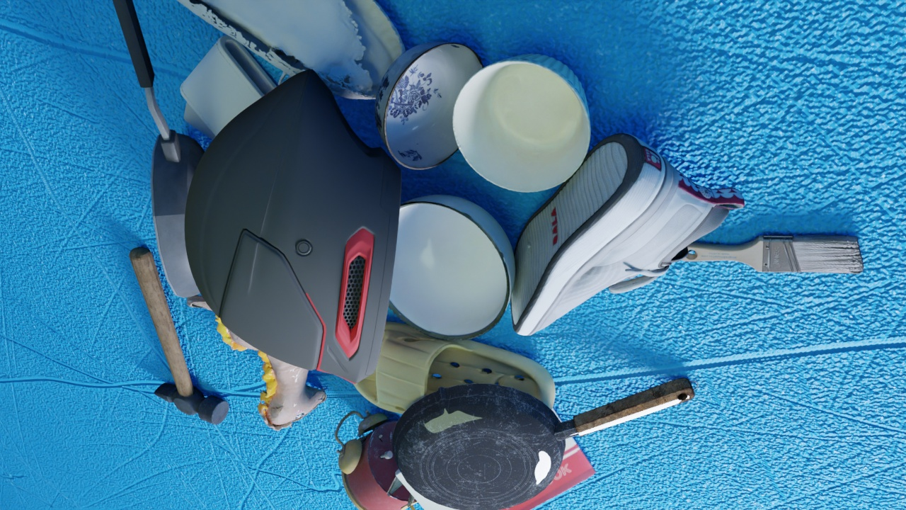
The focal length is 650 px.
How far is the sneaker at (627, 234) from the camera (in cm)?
59.8
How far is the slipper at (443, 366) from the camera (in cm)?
75.7
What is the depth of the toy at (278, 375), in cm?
83.5
